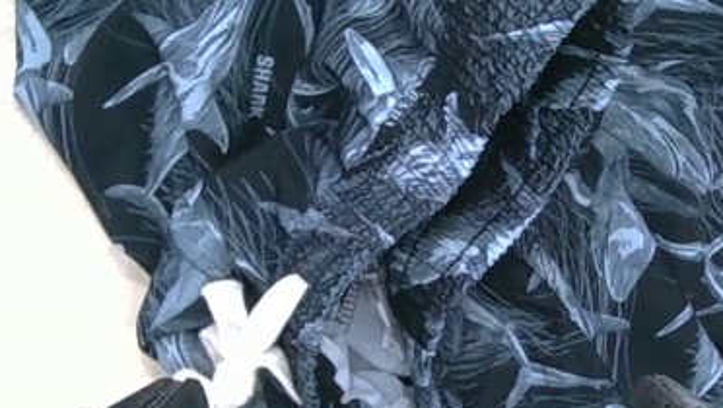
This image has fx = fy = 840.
Input: Quick one: depth of the spot at pixel (603, 193)?
Output: 37.0 centimetres
Input: How far do you reckon the spot at pixel (603, 193) is from the spot at pixel (88, 360)?
Output: 22.8 centimetres
Input: How far does the spot at pixel (53, 35) sit from the spot at pixel (234, 352)?
Output: 14.7 centimetres
Input: Quick one: depth of the spot at pixel (6, 387)?
Output: 33.0 centimetres
Input: The spot at pixel (53, 35) or the spot at pixel (335, 226), which one's closer?
Output: The spot at pixel (335, 226)
Input: How far off is the spot at pixel (88, 360) from whoever took this picture?
Output: 33.8 centimetres
Input: Report the point-to-point distance between the spot at pixel (6, 387) and the spot at pixel (708, 195).
Output: 30.6 centimetres
Input: How far off is the spot at pixel (708, 195) from whoever took this picture?
Output: 37.1 centimetres
